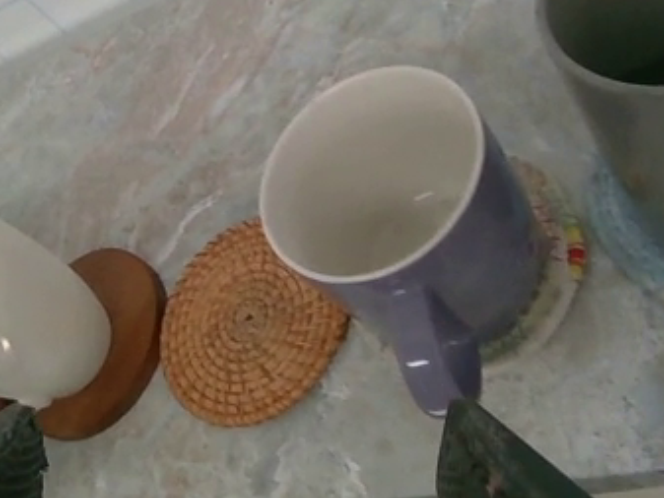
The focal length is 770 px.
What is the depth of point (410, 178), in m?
0.33
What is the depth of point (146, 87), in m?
0.54
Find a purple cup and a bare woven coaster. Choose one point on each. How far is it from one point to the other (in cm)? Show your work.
Purple cup: pixel (414, 211), depth ≈ 34.7 cm
Bare woven coaster: pixel (255, 321), depth ≈ 37.6 cm
Difference in the image plane ≈ 9.0 cm
Depth difference = 37.6 − 34.7 = 2.9 cm
Straight-line distance = √(difference in the image plane² + depth difference²) = √(9.0² + 2.9²) = 9.5 cm
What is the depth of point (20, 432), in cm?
9.0
